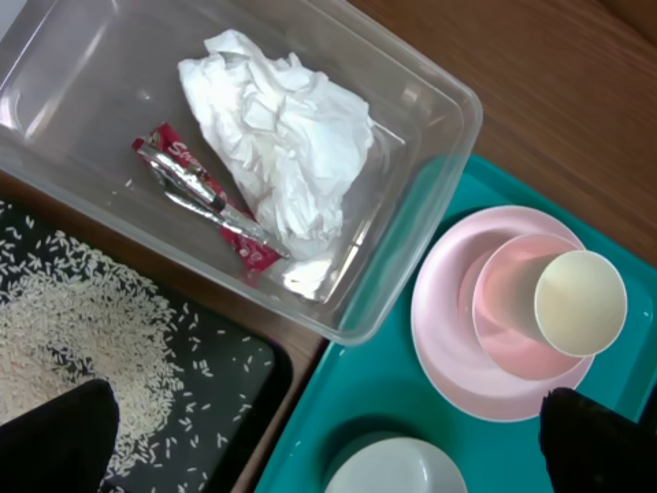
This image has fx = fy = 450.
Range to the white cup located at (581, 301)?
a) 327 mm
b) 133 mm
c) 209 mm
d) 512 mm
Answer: a)
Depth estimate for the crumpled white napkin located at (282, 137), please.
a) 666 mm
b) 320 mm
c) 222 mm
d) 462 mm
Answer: b)
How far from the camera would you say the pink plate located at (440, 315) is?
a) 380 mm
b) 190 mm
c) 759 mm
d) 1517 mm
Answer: a)
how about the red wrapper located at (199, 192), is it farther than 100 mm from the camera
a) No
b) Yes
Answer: b)
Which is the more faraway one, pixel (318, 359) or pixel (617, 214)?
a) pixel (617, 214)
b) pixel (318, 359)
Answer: a)
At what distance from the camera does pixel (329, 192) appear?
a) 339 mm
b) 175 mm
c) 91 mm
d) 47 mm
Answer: a)
